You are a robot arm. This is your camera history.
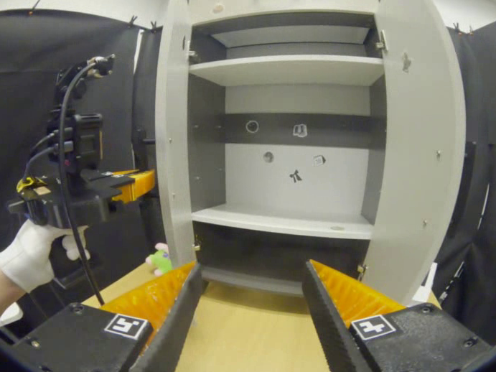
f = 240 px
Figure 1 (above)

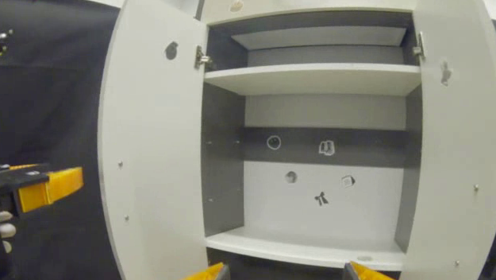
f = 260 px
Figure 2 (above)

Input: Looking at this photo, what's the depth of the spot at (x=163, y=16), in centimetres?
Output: Relative to the camera, the spot at (x=163, y=16) sits at a depth of 46.1 cm.
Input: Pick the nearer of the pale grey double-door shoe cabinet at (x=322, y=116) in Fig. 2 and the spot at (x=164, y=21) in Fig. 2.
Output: Between the pale grey double-door shoe cabinet at (x=322, y=116) in Fig. 2 and the spot at (x=164, y=21) in Fig. 2, the lens is nearest to the spot at (x=164, y=21) in Fig. 2.
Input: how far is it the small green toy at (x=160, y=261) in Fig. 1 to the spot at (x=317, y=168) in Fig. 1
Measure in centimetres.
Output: The estimated distance from the spot at (x=317, y=168) in Fig. 1 to the small green toy at (x=160, y=261) in Fig. 1 is 72.0 cm.
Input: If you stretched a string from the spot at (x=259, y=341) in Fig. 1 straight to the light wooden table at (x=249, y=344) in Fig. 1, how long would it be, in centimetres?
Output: From the spot at (x=259, y=341) in Fig. 1 to the light wooden table at (x=249, y=344) in Fig. 1 it is 3.5 cm.
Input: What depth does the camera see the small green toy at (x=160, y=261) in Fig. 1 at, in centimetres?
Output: The camera depth at the small green toy at (x=160, y=261) in Fig. 1 is 82.1 cm.
